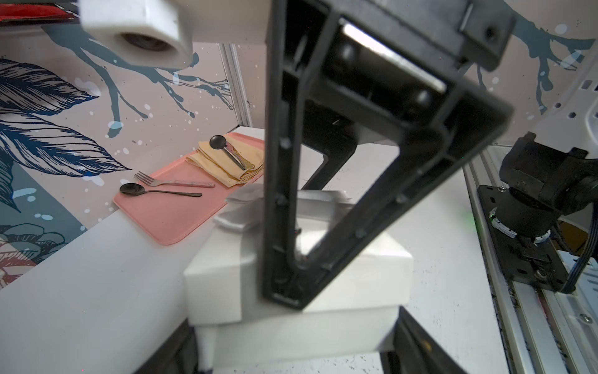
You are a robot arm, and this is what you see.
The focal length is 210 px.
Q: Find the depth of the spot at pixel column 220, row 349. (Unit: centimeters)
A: ~7.2 centimeters.
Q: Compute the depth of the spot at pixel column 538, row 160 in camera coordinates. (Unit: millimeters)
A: ~267 millimeters.
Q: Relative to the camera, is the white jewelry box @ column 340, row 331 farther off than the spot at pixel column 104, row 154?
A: No.
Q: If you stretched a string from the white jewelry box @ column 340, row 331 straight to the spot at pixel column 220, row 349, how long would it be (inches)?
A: ~1.7 inches.
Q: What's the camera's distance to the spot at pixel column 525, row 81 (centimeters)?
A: ~47.7 centimeters.
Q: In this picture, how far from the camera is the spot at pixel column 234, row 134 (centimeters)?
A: ~71.8 centimeters.
